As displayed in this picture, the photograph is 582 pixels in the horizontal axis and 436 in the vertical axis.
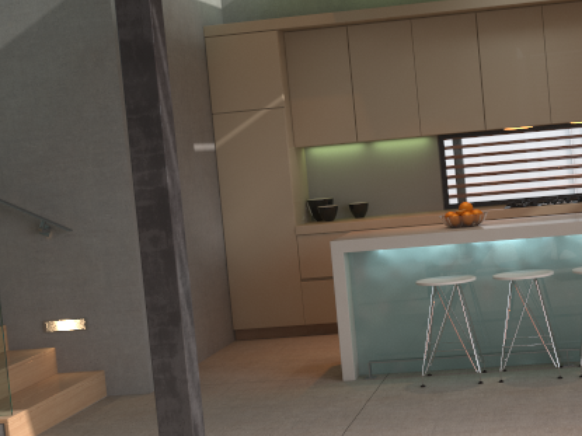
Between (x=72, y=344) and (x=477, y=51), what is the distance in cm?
394

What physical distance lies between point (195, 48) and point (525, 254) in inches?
134

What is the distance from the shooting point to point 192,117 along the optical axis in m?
9.60

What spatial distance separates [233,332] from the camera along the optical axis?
1020cm

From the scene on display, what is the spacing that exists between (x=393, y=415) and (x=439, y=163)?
13.2ft

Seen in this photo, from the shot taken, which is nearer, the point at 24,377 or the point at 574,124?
the point at 24,377

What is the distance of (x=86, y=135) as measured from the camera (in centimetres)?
818

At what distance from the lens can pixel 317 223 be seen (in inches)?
398

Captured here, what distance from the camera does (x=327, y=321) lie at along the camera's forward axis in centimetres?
1001

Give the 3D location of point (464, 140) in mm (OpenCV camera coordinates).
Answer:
(1475, -655, 10431)

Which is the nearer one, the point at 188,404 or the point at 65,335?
the point at 188,404

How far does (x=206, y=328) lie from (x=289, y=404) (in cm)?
227

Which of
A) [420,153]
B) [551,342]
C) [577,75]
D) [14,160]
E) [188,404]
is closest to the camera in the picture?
[188,404]

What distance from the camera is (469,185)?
1045 centimetres

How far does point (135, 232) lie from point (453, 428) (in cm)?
282

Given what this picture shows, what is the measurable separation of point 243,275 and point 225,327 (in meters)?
0.46

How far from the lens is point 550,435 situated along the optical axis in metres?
5.90

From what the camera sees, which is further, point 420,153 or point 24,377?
point 420,153

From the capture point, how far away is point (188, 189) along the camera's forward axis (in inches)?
368

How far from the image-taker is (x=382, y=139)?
396 inches

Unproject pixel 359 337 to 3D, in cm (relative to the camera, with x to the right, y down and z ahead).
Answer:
(45, 78, 804)

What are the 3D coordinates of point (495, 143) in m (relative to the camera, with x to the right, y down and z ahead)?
(1.73, -0.63, 10.38)

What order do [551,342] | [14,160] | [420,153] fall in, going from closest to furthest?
[551,342] → [14,160] → [420,153]
